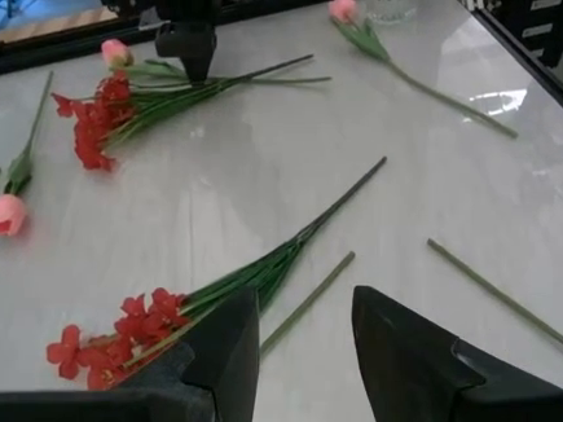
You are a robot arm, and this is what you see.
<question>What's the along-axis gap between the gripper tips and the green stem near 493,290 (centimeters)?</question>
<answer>Close to 16.0 cm.</answer>
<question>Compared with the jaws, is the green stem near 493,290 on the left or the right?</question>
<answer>Hmm, right.</answer>
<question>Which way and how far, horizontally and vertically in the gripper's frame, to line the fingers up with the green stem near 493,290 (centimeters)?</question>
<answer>Move the gripper 14.5 cm right and 7.9 cm down.</answer>
